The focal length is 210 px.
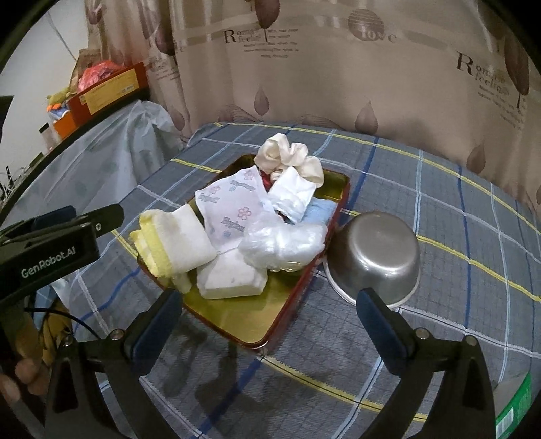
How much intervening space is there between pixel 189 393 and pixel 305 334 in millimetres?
133

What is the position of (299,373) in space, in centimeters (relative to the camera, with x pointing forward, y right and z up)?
(15.6, 2.7, -13.2)

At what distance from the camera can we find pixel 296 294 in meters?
0.169

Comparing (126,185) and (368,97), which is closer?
(368,97)

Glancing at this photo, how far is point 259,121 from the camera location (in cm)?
54.5

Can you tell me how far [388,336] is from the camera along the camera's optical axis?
0.221ft

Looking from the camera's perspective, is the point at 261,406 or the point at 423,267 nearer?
the point at 261,406

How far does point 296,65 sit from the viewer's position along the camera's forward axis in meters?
0.357

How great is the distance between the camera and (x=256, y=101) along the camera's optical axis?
0.504m

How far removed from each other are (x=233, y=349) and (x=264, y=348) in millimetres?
47

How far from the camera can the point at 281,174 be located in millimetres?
254

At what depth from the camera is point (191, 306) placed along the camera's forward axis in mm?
209

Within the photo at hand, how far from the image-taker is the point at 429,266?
20.4 centimetres

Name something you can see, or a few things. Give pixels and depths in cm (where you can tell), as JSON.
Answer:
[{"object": "light blue cloth", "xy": [317, 209], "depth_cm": 24.2}, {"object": "cream scrunchie", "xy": [290, 159], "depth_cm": 25.6}, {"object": "crumpled clear plastic bag", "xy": [283, 243]}, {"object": "gold tray", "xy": [237, 314], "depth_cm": 20.1}, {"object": "flower-printed tissue pack", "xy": [233, 203], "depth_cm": 22.8}, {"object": "folded yellow-and-white towel", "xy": [176, 236], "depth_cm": 17.9}]

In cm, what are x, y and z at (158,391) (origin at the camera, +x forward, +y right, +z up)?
(14.4, -11.5, -16.9)

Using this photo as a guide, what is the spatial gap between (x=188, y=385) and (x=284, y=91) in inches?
22.97

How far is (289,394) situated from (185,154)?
516mm

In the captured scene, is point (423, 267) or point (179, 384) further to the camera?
point (423, 267)
